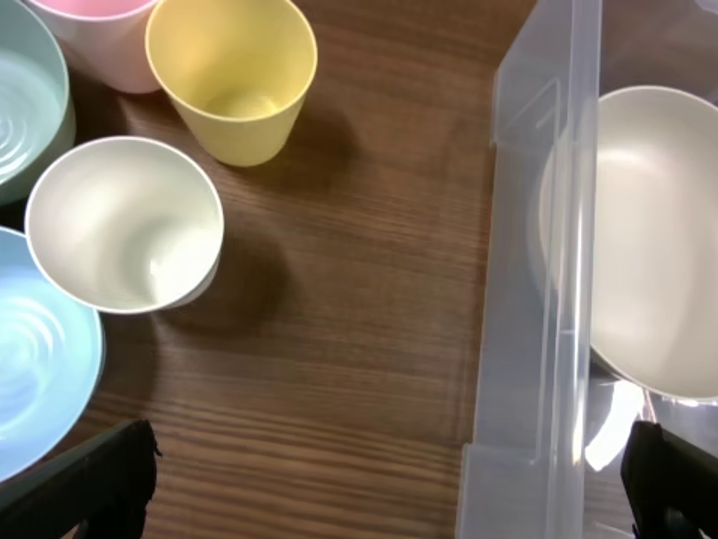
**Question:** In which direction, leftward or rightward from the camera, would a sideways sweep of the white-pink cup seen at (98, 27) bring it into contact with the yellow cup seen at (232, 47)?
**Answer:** Rightward.

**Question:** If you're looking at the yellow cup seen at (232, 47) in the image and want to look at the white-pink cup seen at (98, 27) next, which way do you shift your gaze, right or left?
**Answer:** Left.

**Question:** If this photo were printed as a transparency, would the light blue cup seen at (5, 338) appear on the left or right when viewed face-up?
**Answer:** Left.

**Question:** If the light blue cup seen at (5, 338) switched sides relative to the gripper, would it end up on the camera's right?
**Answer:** Yes.

